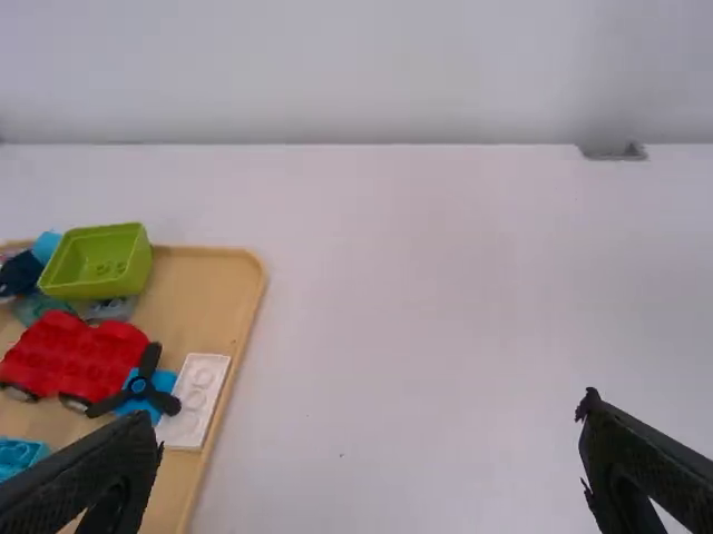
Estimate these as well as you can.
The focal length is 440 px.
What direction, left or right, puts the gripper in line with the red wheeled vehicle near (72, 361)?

Left

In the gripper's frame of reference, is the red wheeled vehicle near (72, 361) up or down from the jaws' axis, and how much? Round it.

Down: 11 centimetres

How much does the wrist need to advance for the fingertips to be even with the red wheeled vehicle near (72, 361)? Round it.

17 centimetres

